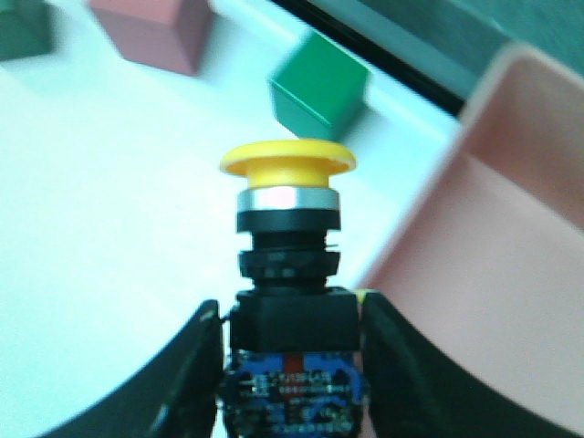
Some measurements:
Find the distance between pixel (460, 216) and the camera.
31.2 centimetres
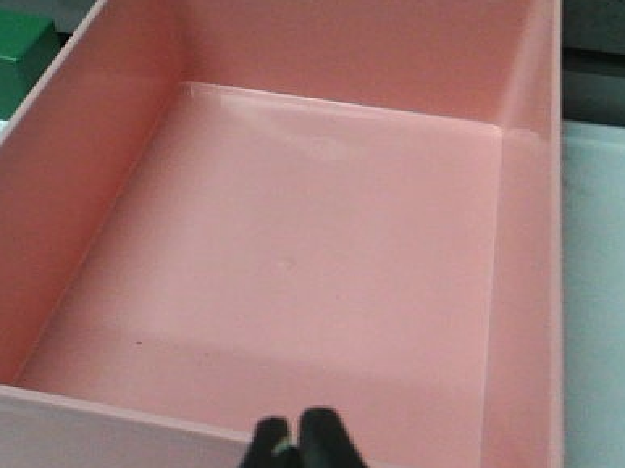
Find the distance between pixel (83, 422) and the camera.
26.0 centimetres
